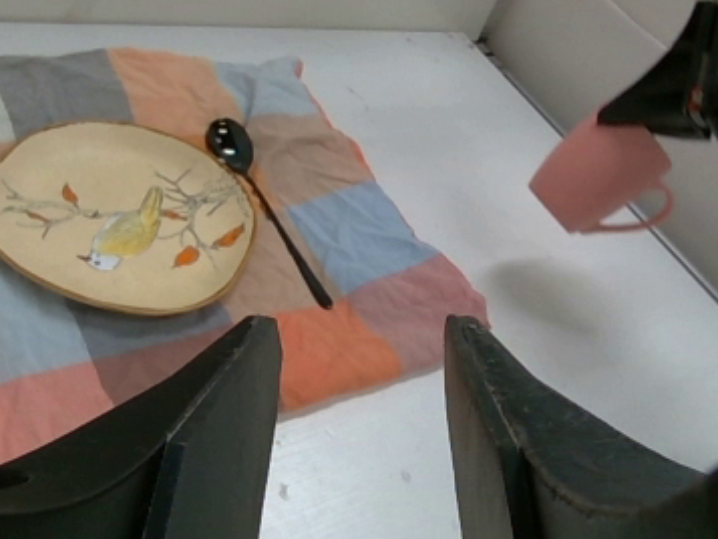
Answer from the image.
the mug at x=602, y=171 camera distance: 634 mm
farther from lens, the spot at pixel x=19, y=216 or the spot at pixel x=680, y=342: The spot at pixel x=680, y=342
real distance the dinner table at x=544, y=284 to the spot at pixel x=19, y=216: 460 mm
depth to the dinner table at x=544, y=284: 749 mm
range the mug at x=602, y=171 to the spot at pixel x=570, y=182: 29 mm
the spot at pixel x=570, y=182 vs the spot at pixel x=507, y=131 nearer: The spot at pixel x=570, y=182
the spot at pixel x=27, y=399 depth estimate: 479 mm
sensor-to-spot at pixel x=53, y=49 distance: 729 mm
